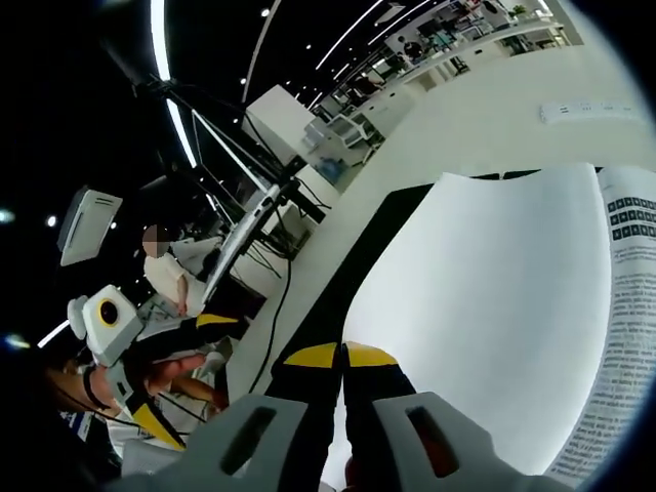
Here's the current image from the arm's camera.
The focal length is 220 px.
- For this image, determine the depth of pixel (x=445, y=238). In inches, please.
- 7.1 inches or so.
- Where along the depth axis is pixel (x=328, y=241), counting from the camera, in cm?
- I'd say 38.6 centimeters.
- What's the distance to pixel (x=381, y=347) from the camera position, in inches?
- It's roughly 6.4 inches from the lens.
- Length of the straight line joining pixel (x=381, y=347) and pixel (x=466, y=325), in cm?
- Looks like 7.3 centimeters.
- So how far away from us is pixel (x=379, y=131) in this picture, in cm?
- Somewhere near 250.9 centimeters.
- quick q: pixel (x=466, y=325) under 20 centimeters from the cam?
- yes
